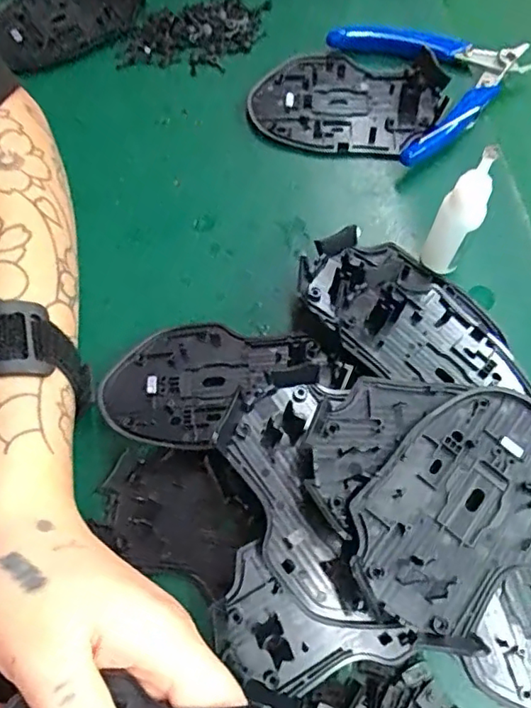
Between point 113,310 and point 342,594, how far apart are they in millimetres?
192

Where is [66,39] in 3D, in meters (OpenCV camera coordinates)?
(-0.129, -0.203, 0.410)

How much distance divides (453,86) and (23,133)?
24.8 centimetres

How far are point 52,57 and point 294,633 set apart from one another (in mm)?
391

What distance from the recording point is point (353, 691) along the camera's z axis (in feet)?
0.746

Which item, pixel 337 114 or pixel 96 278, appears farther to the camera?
pixel 337 114

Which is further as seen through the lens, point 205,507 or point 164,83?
point 164,83

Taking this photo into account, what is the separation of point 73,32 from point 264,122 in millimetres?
148

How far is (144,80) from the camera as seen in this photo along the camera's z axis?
0.397 meters

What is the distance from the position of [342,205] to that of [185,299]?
10.9 cm

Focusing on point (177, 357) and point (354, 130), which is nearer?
point (177, 357)

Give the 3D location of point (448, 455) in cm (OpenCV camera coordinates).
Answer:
(7.8, 4.4, 23.4)

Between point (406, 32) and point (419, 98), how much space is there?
0.159 ft

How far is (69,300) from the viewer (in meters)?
0.287

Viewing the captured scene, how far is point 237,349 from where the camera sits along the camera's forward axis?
295mm

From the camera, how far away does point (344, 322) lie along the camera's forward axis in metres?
0.281

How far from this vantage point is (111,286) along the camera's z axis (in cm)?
32.4

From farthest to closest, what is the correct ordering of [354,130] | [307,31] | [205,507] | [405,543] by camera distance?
[307,31] → [354,130] → [205,507] → [405,543]

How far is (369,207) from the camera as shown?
0.343 metres

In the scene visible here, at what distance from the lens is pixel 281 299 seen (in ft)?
1.047

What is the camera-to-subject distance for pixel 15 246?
0.892ft

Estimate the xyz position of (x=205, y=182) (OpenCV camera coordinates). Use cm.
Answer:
(-3.4, -10.0, 35.5)

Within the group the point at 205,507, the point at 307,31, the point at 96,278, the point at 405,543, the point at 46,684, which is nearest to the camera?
the point at 46,684
